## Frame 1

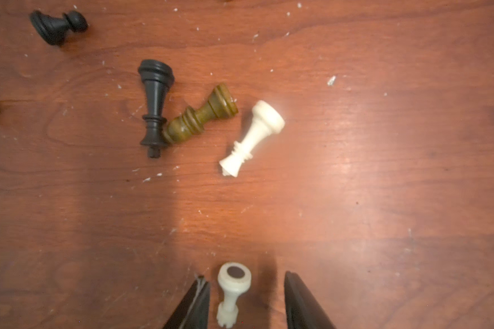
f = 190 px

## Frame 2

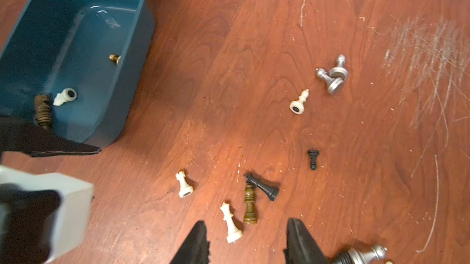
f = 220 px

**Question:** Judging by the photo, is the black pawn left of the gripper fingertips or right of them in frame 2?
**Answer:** Right

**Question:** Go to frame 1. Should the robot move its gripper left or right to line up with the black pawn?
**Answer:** Left

